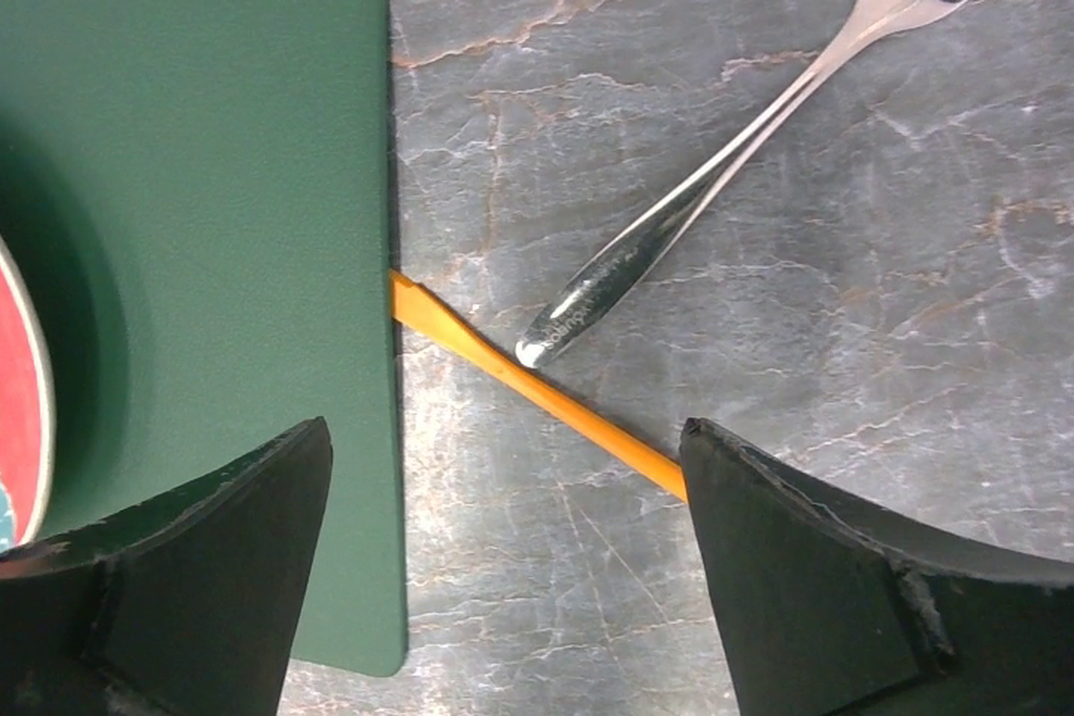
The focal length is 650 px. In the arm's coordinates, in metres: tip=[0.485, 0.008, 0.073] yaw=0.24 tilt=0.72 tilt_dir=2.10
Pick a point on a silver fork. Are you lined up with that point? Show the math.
Silver fork: pixel (582, 306)
Going straight down, the gripper lands at: (554, 373)
Gap right in the picture ≈ 0.009 m
Gap up in the picture ≈ 0.023 m
Picture right, in the arm's axes = (cos(yaw), sin(yaw)) = (cos(0.24), sin(0.24)) = (0.971, 0.238)
Picture up, in the arm's axes = (-sin(yaw), cos(yaw)) = (-0.238, 0.971)
Move = gap right × picture right + gap up × picture up = 0.009 × (0.971, 0.238) + 0.023 × (-0.238, 0.971) = (0.003, 0.024) m
Target = tip + move = (0.485, 0.008) + (0.003, 0.024) = (0.488, 0.032) m
Length of the move = √(0.003² + 0.024²) = 0.024 m
Lined up (within 0.02 m)? 0.024 ≥ 0.02, so no
